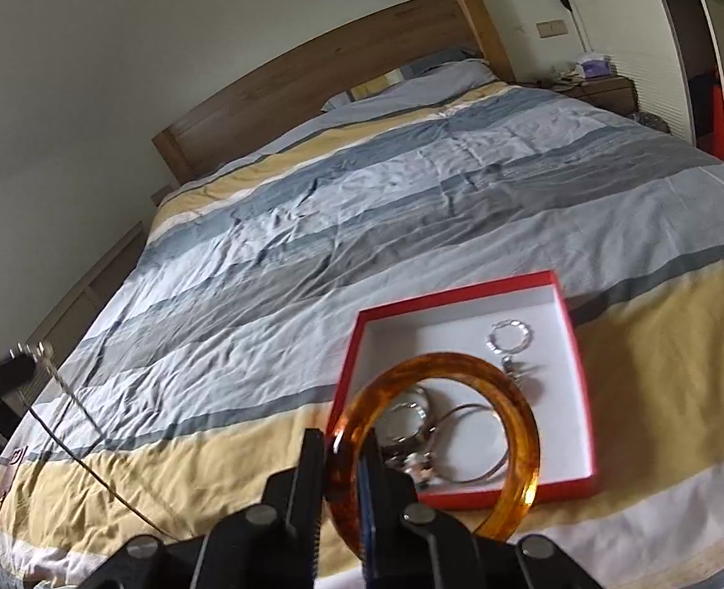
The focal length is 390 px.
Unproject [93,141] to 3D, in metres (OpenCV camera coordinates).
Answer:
(-1.613, -1.000, 1.830)

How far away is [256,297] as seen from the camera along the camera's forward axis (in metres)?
0.640

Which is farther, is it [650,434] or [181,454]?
[181,454]

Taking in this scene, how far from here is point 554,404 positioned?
0.269 m

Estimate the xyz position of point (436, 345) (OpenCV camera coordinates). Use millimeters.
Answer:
(73, 50, 374)

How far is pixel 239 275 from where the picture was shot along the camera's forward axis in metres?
0.756

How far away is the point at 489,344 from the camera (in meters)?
0.346

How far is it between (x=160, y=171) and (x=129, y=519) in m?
2.145

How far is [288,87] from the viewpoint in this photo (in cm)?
169.8

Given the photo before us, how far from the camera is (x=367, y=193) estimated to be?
83.9 cm

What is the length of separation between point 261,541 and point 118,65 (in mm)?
2482

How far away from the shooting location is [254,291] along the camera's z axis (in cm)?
66.3

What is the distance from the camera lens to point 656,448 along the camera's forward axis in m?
0.194

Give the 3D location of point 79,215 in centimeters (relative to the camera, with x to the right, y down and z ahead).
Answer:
(-154.6, -48.5, 169.9)

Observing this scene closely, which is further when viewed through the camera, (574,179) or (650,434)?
(574,179)

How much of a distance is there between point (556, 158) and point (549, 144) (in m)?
0.094

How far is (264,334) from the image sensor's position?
0.534m

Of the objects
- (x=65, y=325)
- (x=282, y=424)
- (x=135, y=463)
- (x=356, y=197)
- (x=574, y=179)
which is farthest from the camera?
(x=65, y=325)

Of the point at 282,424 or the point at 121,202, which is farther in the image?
the point at 121,202

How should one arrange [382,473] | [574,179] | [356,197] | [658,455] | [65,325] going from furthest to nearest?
[65,325], [356,197], [574,179], [658,455], [382,473]

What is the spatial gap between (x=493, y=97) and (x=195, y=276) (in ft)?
3.663

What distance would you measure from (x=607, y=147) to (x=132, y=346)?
1025 mm

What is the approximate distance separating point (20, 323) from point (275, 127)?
154.7 cm
